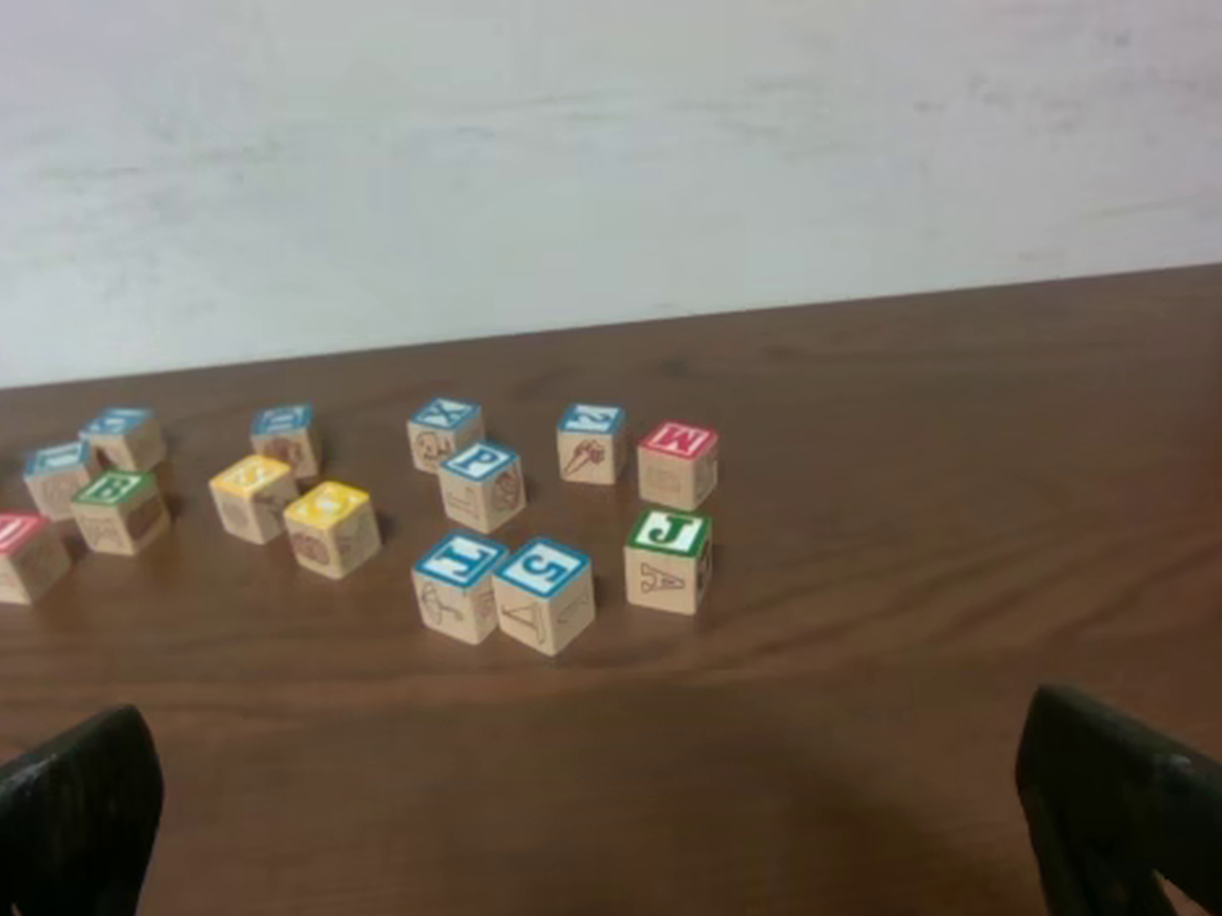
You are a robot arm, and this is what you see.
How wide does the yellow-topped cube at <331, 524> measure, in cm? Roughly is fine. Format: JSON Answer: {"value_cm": 4}
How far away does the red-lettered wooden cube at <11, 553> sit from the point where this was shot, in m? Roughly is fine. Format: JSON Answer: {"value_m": 0.38}
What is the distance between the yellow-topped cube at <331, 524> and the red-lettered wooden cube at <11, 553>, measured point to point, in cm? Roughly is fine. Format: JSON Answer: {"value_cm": 15}
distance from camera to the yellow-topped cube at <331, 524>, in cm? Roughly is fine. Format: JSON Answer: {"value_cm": 38}
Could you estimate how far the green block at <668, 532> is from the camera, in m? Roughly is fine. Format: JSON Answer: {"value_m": 0.35}
